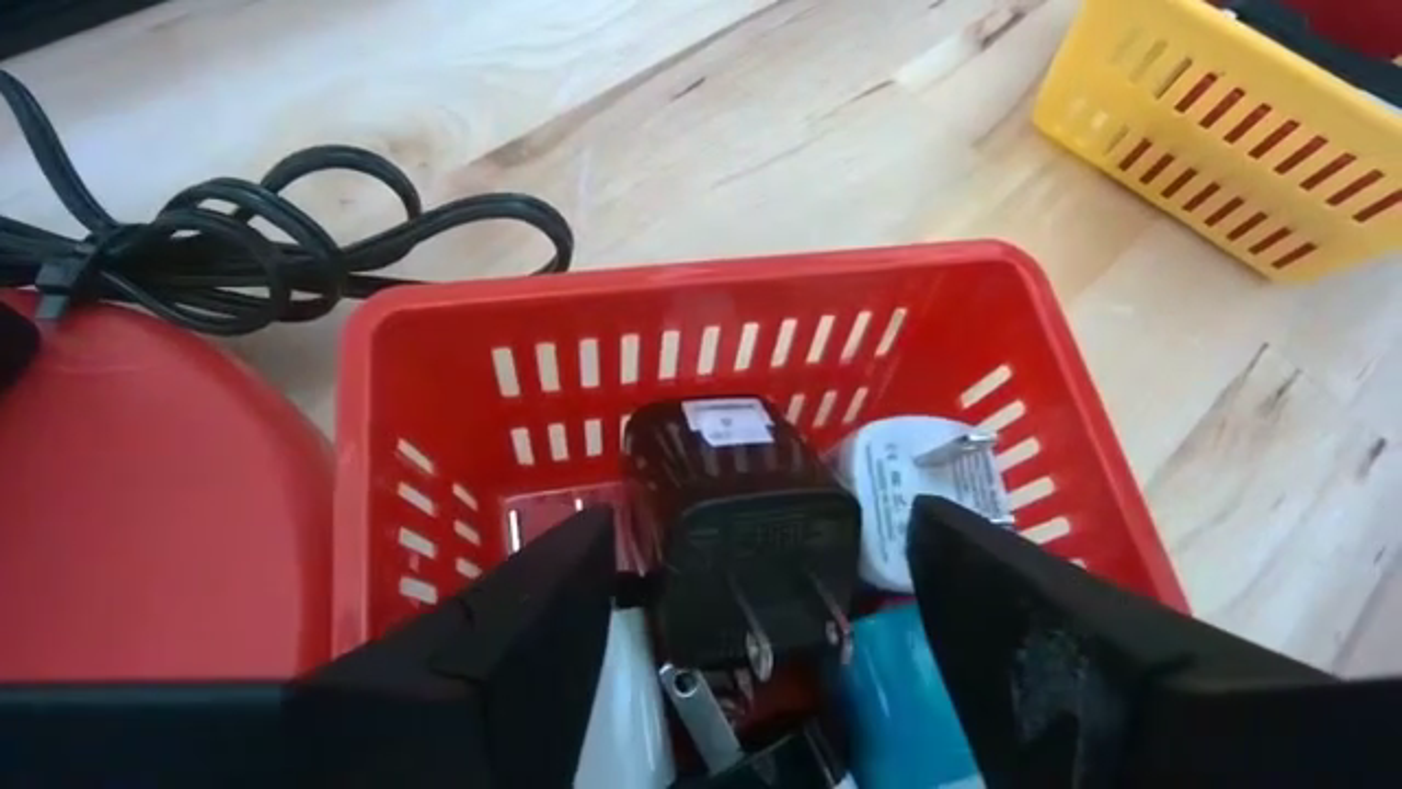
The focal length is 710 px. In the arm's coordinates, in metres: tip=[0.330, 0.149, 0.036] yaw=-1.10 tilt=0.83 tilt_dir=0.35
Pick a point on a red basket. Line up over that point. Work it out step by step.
Red basket: at (439, 375)
Where the gripper would land: (771, 525)
Error right in the image ~ -0.053 m
Error up in the image ~ 0.021 m
Image right, in the arm's axes = (cos(yaw), sin(yaw)) = (cos(-1.10), sin(-1.10)) = (0.454, -0.891)
Image up, in the arm's axes = (-sin(yaw), cos(yaw)) = (0.891, 0.454)
Move = error right * image right + error up * image up = -0.053 * (0.454, -0.891) + 0.021 * (0.891, 0.454) = (-0.005, 0.057) m
Target = tip + move = (0.330, 0.149) + (-0.005, 0.057) = (0.325, 0.206) m
Length of the move = sqrt((-0.005)**2 + 0.057**2) = 0.057 m
Already lined up (within 0.02 m)? 0.057 >= 0.02, so no
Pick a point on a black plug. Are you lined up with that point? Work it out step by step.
Black plug: at (734, 538)
Where the gripper would land: (771, 525)
Error right in the image ~ -0.006 m
Error up in the image ~ -0.004 m
Image right, in the arm's axes = (cos(yaw), sin(yaw)) = (cos(-1.10), sin(-1.10)) = (0.454, -0.891)
Image up, in the arm's axes = (-sin(yaw), cos(yaw)) = (0.891, 0.454)
Move = error right * image right + error up * image up = -0.006 * (0.454, -0.891) + (-0.004) * (0.891, 0.454) = (-0.006, 0.004) m
Target = tip + move = (0.330, 0.149) + (-0.006, 0.004) = (0.324, 0.153) m
Length of the move = sqrt((-0.006)**2 + 0.004**2) = 0.007 m
Lined up (within 0.02 m)? 0.007 < 0.02, so yes
